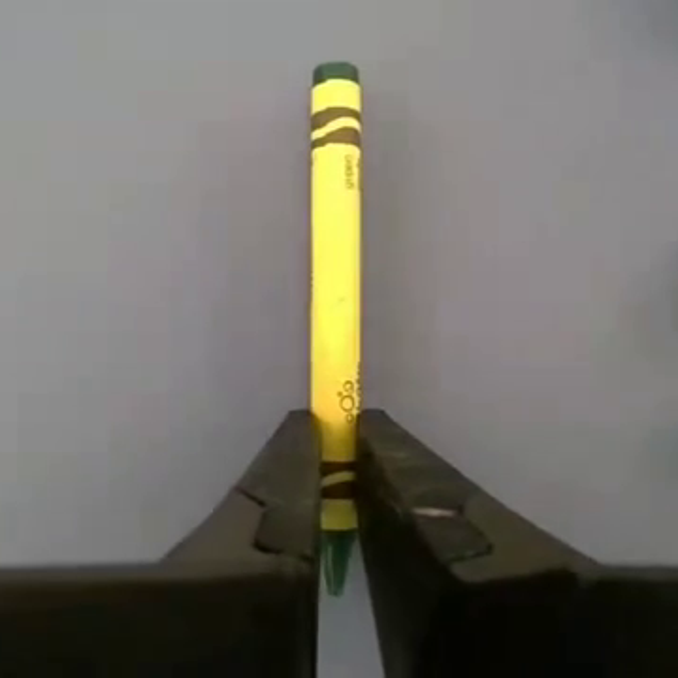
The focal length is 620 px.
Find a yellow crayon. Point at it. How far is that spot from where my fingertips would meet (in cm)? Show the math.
Where the fingertips would meet: pixel (345, 440), depth ≈ 10.9 cm
Yellow crayon: pixel (336, 283), depth ≈ 10.0 cm
Forward = object depth − fingertip depth = 10.0 − 10.9 = -0.9 cm
Right of the fingertips ≈ -0.2 cm
Down from the fingertips ≈ -2.7 cm
Straight-line distance = √(forward² + right² + down²) = √((-0.9)² + (-0.2)² + (-2.7)²) = 2.9 cm
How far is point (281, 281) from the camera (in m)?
0.118
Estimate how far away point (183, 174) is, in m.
0.121
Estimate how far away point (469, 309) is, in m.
0.115
